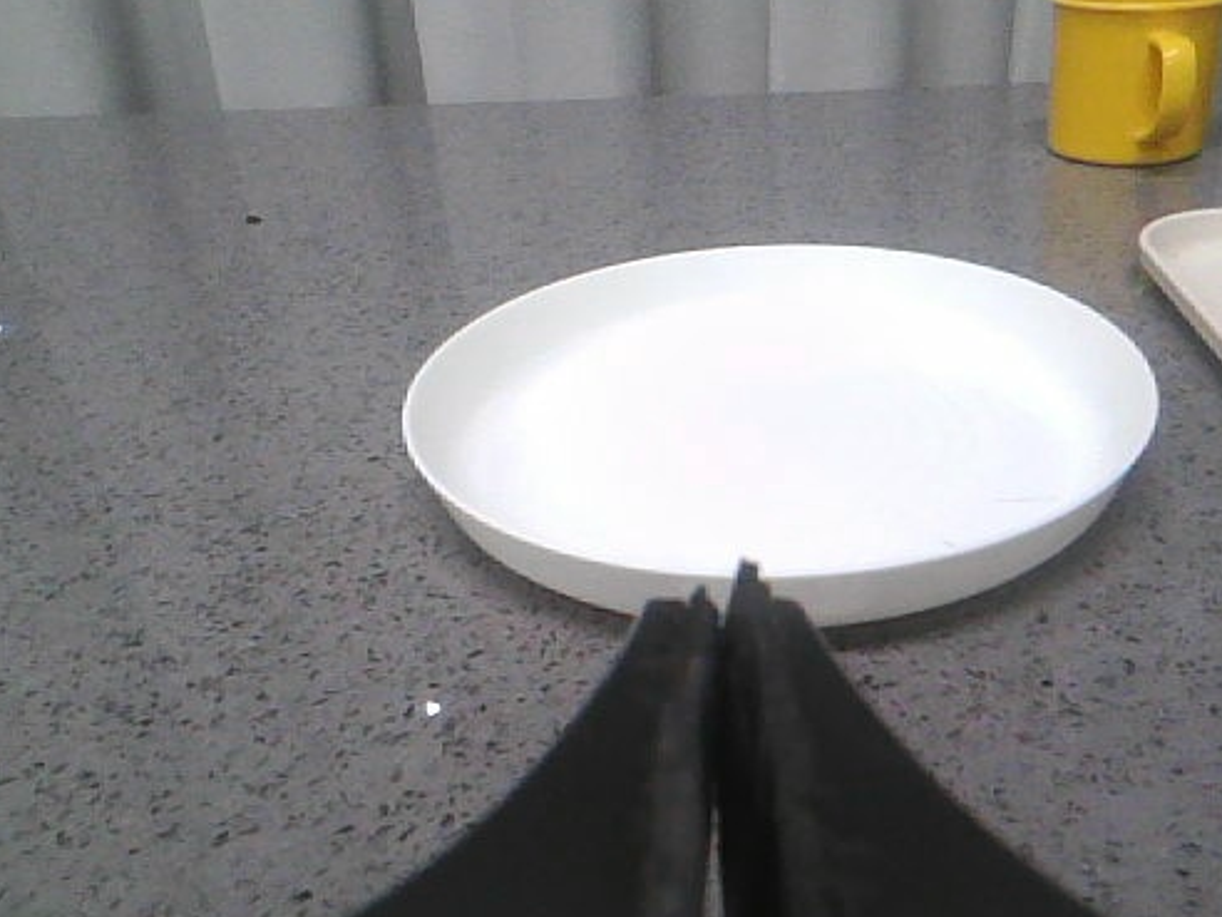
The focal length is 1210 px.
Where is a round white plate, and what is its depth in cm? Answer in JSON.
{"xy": [892, 428], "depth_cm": 31.9}
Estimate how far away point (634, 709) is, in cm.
9.5
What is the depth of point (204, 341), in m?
0.400
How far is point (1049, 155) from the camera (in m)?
0.564
